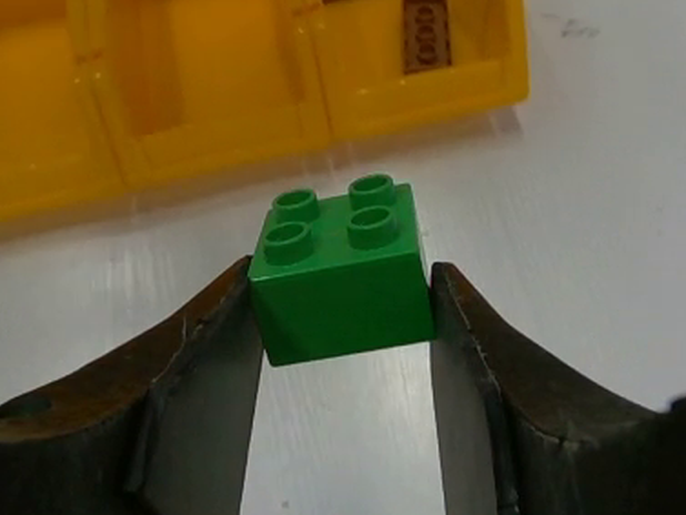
How long would a straight line from the spot at pixel (637, 386) to the spot at pixel (626, 219) be?
a: 6 centimeters
b: 10 centimeters
b

Length of the straight line joining the spot at pixel (70, 219) and the spot at pixel (79, 343)?
a: 1 centimeter
b: 4 centimeters
c: 8 centimeters
d: 2 centimeters
c

What's the depth to the spot at pixel (554, 2)?
a: 191 centimeters
b: 47 centimeters
c: 384 centimeters
d: 95 centimeters
b

